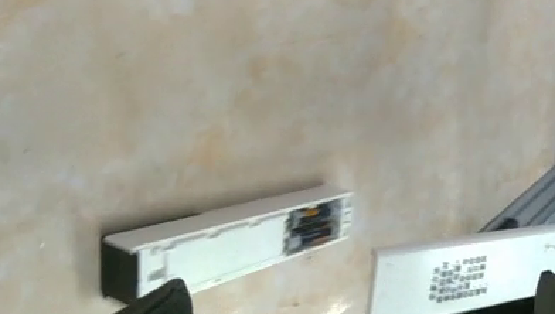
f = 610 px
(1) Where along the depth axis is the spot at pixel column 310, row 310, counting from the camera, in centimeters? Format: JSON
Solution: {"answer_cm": 38.4}
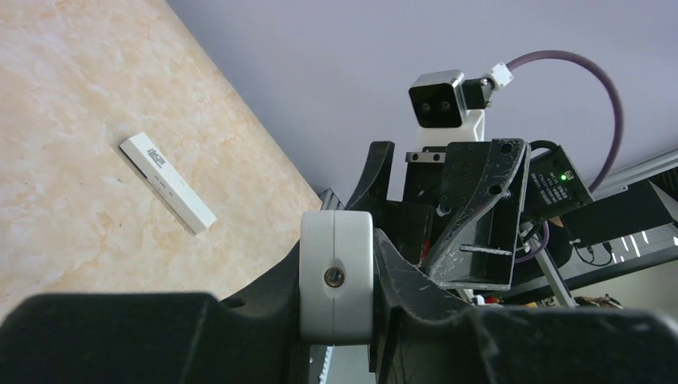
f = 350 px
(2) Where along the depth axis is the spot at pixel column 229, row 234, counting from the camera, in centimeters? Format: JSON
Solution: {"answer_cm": 54.0}
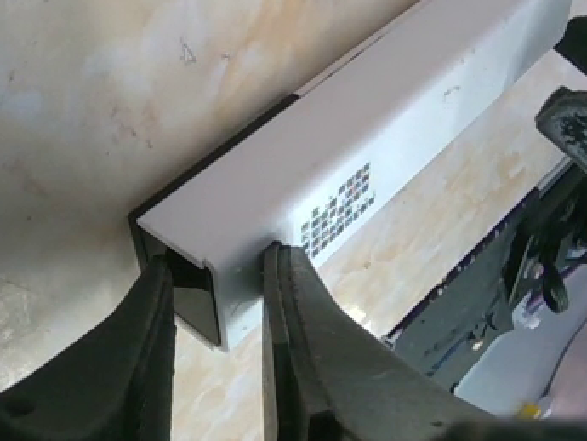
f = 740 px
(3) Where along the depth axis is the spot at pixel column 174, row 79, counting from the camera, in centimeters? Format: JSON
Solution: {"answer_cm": 13.8}
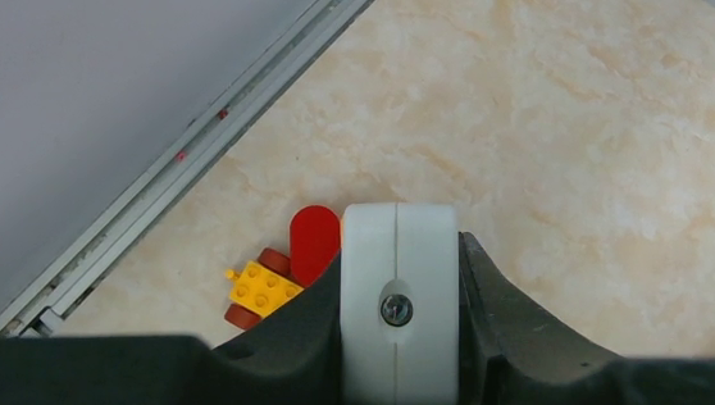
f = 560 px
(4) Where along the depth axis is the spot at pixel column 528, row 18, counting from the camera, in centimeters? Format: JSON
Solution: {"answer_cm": 52.4}
